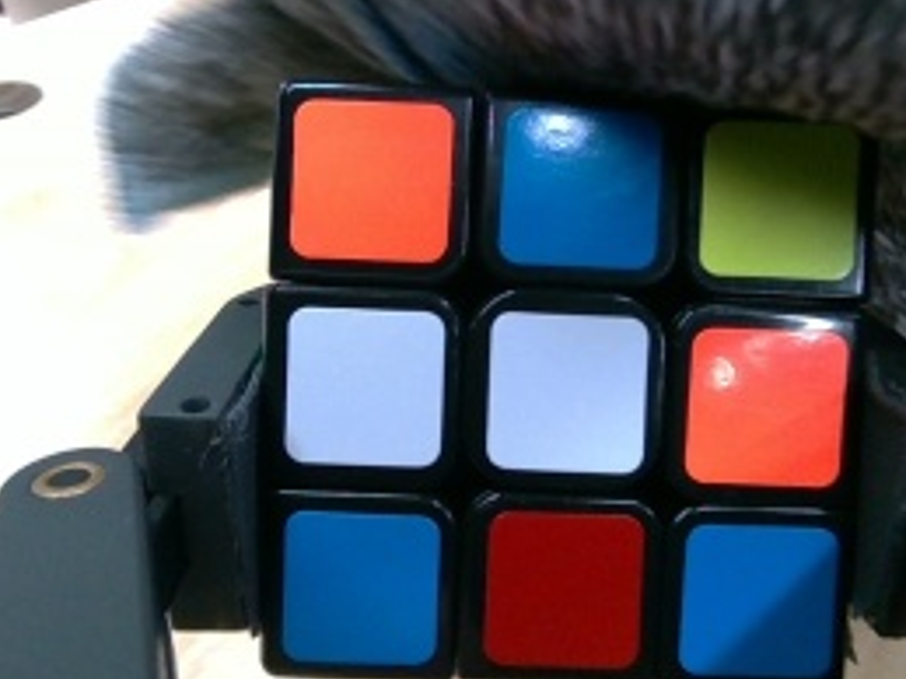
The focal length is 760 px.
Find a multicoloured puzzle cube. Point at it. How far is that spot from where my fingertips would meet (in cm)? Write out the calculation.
Where the fingertips would meet: at (523, 365), depth ≈ 11.2 cm
Multicoloured puzzle cube: at (571, 271), depth ≈ 8.0 cm
Ahead = object depth - fingertip depth = 8.0 - 11.2 = -3.2 cm
Right of the fingertips ≈ 0.2 cm
Down from the fingertips ≈ -1.2 cm
Straight-line distance = sqrt(ahead^2 + right^2 + down^2) = sqrt((-3.2)^2 + 0.2^2 + (-1.2)^2) = 3.4 cm
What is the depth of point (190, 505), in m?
0.07
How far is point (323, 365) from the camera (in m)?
0.08
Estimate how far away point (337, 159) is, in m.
0.08
